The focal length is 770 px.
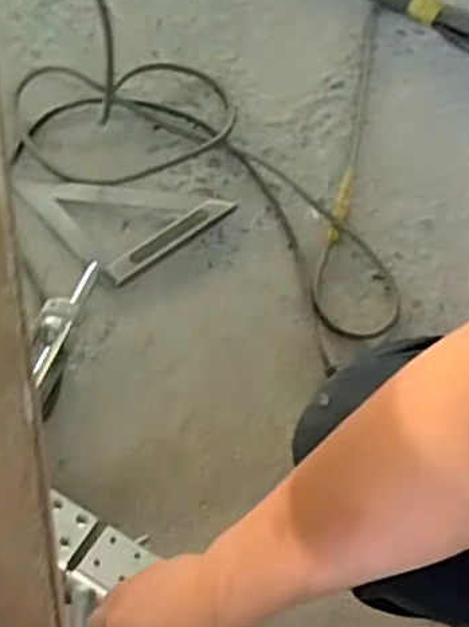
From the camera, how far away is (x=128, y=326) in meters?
0.807

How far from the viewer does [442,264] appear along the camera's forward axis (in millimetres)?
932

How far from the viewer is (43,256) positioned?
81.4 centimetres

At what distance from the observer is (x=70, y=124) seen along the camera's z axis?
0.940m

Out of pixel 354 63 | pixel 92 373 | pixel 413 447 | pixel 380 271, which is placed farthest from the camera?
pixel 354 63

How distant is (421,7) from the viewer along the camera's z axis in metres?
1.152

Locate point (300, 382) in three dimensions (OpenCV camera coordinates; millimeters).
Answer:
(66, 73, 805)

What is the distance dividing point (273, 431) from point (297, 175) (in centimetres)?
33.1

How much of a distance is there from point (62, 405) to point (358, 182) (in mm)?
456

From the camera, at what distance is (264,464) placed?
758 millimetres

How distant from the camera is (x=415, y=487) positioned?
0.369 metres

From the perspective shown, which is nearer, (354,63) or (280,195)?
(280,195)

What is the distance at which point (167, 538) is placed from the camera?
69.7 centimetres

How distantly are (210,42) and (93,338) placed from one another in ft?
1.504

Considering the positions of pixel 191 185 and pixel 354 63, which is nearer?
pixel 191 185

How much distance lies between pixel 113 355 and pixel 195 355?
0.281ft

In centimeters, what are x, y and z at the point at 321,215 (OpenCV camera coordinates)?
(9.7, -10.7, 93.5)

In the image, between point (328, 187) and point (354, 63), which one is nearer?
point (328, 187)

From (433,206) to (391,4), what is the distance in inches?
13.18

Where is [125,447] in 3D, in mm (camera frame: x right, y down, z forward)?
(-107, 132, 745)

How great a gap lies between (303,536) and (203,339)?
417 millimetres

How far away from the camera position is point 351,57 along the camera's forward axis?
42.89 inches

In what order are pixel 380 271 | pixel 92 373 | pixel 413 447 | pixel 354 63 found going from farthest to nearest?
pixel 354 63 → pixel 380 271 → pixel 92 373 → pixel 413 447
